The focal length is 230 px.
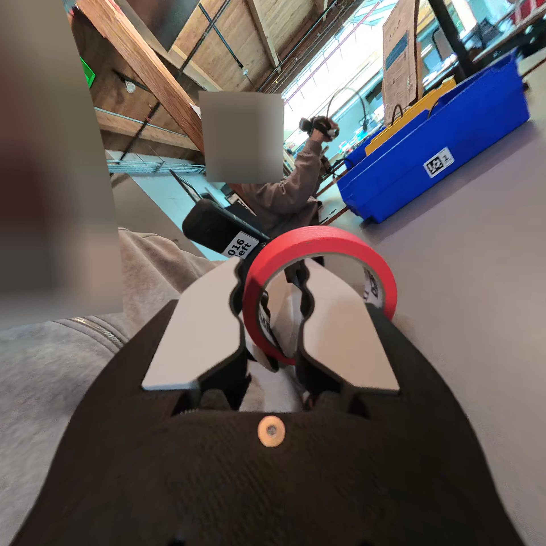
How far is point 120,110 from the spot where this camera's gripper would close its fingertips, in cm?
466.3

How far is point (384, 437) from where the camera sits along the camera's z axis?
50 mm

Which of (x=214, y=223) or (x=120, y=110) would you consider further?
(x=120, y=110)

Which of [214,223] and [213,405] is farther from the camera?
[214,223]

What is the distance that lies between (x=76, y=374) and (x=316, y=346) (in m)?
0.213

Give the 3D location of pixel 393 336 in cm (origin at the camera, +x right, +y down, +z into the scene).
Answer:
(4.2, 2.2, 8.0)

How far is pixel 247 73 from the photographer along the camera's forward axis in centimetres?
447.2

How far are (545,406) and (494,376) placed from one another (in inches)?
0.92

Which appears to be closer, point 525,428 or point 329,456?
point 329,456

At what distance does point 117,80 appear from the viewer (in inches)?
118.11

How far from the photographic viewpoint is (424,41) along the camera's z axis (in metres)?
4.093

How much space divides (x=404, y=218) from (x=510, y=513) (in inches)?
14.84

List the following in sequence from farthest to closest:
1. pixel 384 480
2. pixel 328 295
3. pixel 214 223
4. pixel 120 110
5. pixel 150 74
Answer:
pixel 120 110, pixel 150 74, pixel 214 223, pixel 328 295, pixel 384 480

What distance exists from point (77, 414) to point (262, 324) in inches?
4.06

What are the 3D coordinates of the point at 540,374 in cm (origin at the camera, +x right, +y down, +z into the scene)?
(14.1, 5.4, 12.1)

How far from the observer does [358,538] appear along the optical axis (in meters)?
0.038

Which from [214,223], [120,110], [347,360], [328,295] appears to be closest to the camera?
[347,360]

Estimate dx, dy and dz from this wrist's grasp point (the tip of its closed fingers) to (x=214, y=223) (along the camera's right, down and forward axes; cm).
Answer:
(-5.9, -4.3, 8.6)

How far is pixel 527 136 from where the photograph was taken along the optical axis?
32.7cm

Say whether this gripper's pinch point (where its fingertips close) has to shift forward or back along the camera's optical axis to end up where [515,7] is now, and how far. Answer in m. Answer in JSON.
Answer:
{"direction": "forward", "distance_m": 1.595}

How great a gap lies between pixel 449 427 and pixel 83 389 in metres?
0.239

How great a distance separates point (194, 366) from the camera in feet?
0.224

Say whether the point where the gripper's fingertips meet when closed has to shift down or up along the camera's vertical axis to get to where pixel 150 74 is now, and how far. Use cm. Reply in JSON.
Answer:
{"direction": "up", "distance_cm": 148.2}

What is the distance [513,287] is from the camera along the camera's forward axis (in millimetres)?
168

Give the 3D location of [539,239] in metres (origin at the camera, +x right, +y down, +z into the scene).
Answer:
(0.214, -0.027, 0.184)

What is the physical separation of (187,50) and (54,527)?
4.827 m

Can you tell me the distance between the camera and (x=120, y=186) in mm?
4102
